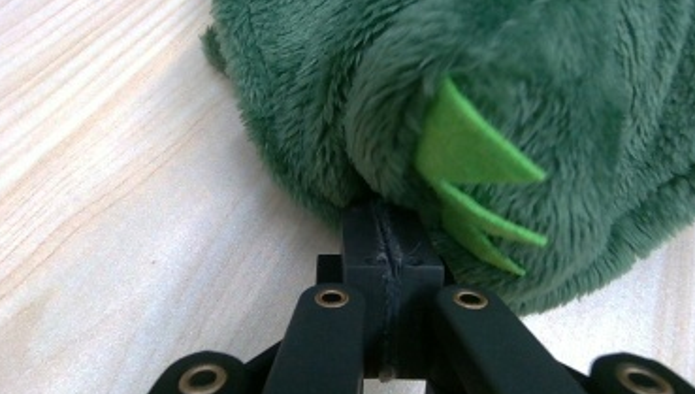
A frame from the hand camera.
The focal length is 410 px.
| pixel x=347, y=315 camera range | 2.6 inches |
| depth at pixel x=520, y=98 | 3.2 inches |
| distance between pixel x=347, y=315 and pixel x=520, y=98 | 2.1 inches |
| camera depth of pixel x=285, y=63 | 3.8 inches |
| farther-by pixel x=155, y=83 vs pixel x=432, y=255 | 2.5 inches |
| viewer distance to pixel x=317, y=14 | 3.7 inches |
